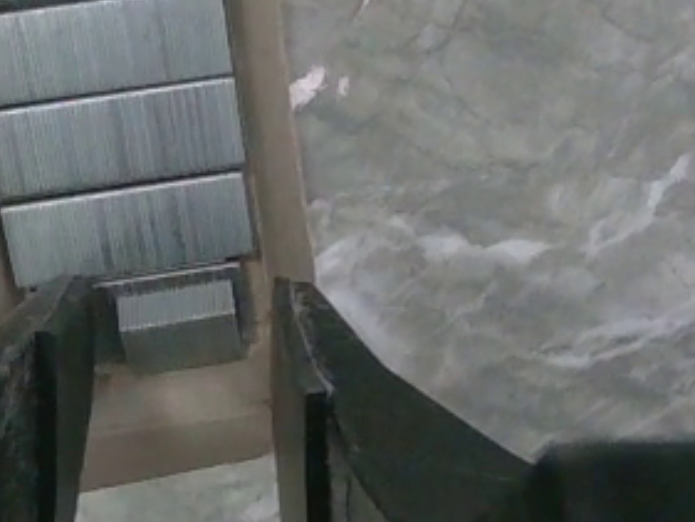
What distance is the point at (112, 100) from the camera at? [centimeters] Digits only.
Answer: 14.1
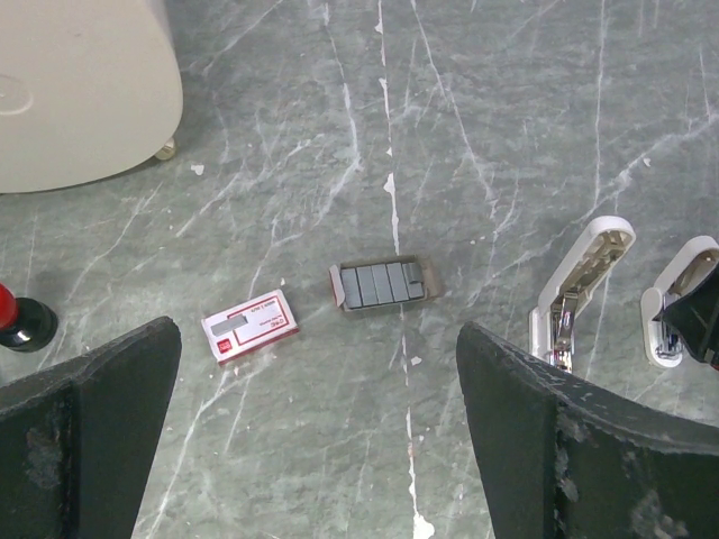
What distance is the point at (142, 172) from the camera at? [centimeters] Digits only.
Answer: 43.4
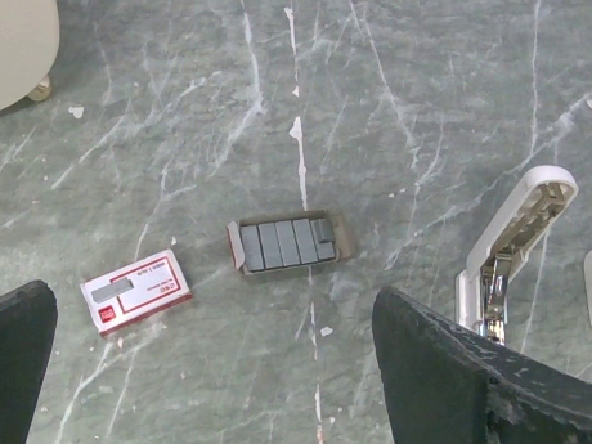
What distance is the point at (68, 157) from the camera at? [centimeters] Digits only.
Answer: 41.6
